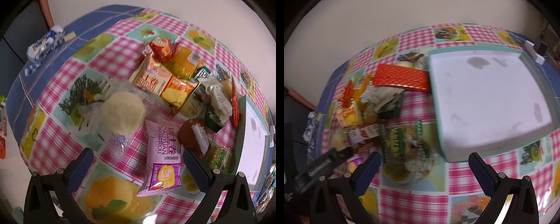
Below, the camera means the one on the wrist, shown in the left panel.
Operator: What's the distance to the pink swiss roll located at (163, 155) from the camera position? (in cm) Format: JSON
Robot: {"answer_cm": 11.4}
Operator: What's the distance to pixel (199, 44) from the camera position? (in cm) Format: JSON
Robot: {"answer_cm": 22.7}
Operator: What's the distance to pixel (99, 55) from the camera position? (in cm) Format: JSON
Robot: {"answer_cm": 18.7}
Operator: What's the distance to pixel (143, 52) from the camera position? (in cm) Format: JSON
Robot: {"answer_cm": 16.3}
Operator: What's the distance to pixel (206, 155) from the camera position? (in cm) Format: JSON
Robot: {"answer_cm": 13.1}
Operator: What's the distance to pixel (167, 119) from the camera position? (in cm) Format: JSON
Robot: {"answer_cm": 16.5}
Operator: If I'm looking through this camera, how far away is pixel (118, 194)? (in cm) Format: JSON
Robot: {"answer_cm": 12.8}
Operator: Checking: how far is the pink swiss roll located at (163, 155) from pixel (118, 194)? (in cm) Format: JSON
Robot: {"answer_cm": 9.5}
